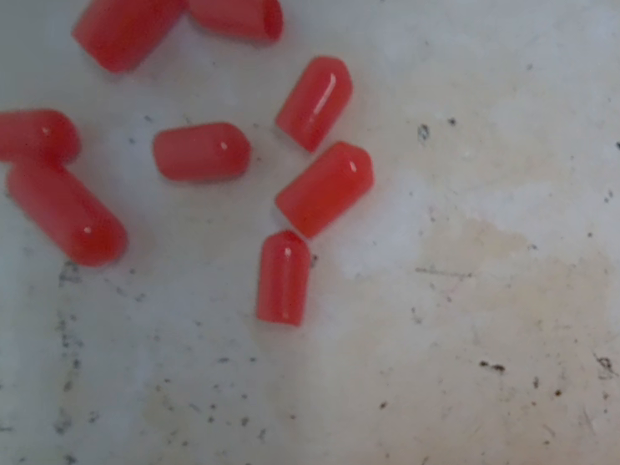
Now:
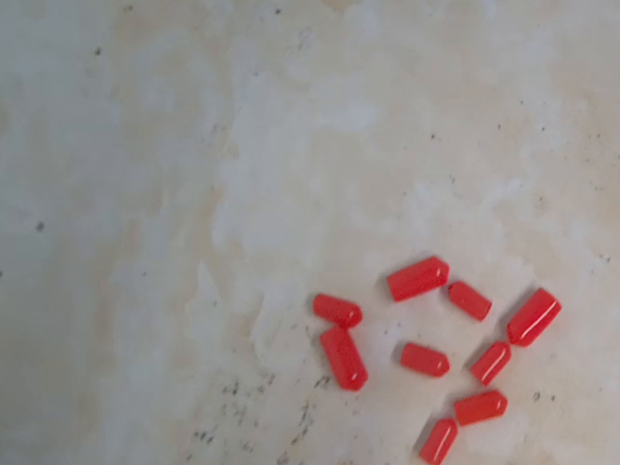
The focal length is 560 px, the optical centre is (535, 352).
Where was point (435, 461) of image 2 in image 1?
[291, 316]
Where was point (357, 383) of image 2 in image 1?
[110, 244]
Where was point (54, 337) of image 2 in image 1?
out of view
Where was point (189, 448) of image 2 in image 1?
out of view
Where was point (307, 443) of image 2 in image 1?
[87, 379]
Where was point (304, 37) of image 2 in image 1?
out of view
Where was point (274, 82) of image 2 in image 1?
out of view
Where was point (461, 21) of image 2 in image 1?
out of view
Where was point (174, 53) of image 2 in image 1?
out of view
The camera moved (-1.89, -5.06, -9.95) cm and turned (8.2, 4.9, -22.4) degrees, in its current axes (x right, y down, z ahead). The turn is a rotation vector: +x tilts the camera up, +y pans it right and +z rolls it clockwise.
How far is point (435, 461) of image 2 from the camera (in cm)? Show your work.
Match in image 1: (291, 316)
Lens distortion: small, but non-square pixels can throw off triangulation
Depth ≈ 21.1 cm
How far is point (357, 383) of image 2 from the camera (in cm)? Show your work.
Match in image 1: (110, 244)
Lens distortion: small
Without the rotation = (110, 244) rotated by (-8.2, -4.9, 22.4) degrees = (111, 153)
Disparity in x = 111 − 357 = -246 px
Pixels from centre = 111 − 535 = -424 px
Depth = (focal length × move right − pixels from centre × move ahead) / disparity = (560 × (-1.89) − (-424) × (-9.95)) / (-246) = (-1058.4 − 4218.8) / (-246) = -5277.2 / (-246) = 21.5 cm
